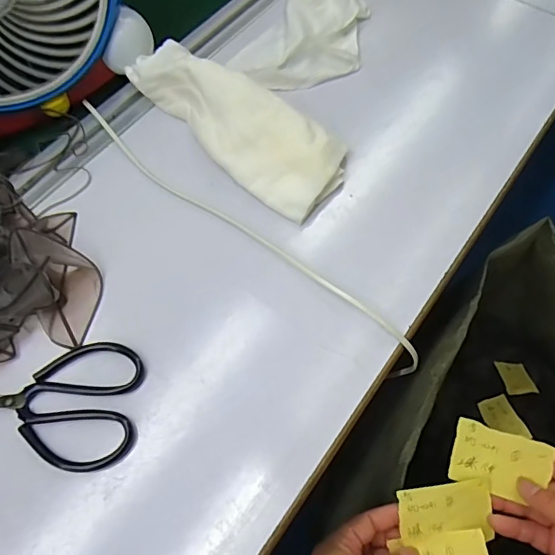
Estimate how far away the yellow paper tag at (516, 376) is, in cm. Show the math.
Endpoints: (494, 362), (538, 392)
Real size ≈ 8.2 cm
Size in pixels = sqrt((538 - 494)^2 + (392 - 362)^2) = 53 px
Focal length ≈ 470 px
Depth = focal length * real size / size in pixels = 470 * 8.2 / 53 = 72.7 cm
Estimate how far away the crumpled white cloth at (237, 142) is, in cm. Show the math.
Endpoints: (140, 57), (322, 201)
Real size ≈ 19.4 cm
Size in pixels = sqrt((322 - 140)^2 + (201 - 57)^2) = 232 px
Depth = focal length * real size / size in pixels = 470 * 19.4 / 232 = 39.3 cm
